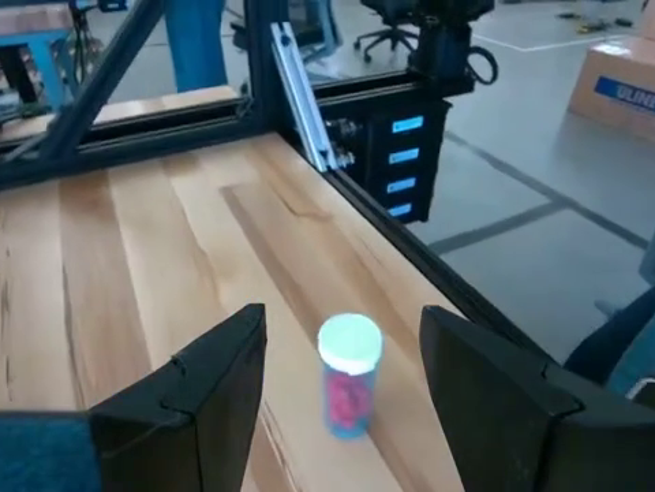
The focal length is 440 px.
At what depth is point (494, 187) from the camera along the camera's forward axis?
2.128m

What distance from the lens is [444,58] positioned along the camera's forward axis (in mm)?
569

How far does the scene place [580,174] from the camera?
2.236m

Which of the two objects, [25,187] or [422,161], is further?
[422,161]

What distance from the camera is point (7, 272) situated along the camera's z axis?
0.307 m

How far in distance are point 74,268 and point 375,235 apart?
22.4 cm

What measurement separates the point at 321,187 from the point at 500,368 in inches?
13.36

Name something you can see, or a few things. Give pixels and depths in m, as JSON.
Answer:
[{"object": "pale medicine bottle", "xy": [348, 390], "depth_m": 0.194}]

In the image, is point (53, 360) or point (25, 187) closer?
point (53, 360)

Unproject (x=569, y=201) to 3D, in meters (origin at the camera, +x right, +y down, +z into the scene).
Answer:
(1.090, -0.200, 2.025)

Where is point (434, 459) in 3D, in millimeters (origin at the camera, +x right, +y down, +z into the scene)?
(50, 100, 206)

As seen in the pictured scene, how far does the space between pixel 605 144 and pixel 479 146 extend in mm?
705

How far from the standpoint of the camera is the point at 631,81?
2503mm

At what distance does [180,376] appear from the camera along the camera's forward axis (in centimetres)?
6.7

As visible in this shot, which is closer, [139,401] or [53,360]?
[139,401]

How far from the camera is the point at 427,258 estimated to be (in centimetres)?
32.2

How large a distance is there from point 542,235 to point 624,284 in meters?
0.345

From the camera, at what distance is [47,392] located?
231mm
